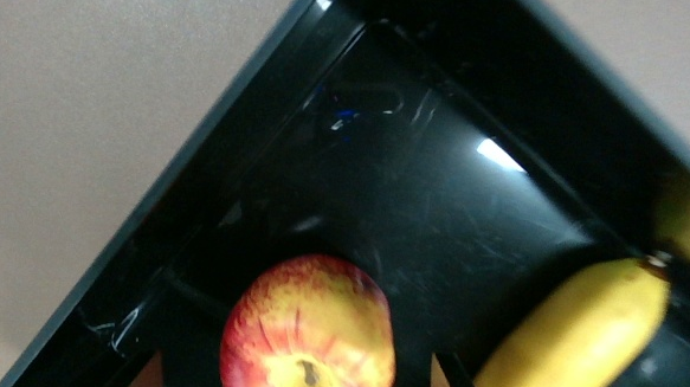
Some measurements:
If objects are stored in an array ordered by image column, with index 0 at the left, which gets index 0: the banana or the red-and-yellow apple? The red-and-yellow apple.
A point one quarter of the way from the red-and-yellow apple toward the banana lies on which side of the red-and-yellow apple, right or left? Right.
